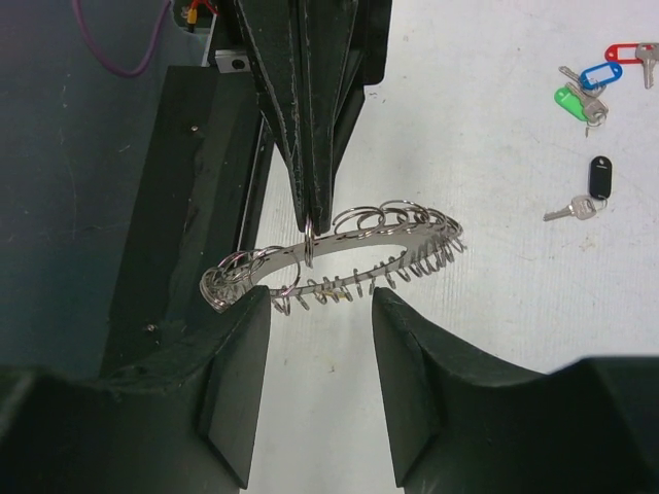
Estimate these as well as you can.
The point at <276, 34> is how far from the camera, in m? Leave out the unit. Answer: 0.132
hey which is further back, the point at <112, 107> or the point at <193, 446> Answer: point at <112, 107>
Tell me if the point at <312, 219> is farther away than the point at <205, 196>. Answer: no
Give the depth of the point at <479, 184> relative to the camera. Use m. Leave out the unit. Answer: 0.441
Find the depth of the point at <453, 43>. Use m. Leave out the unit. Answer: 0.479
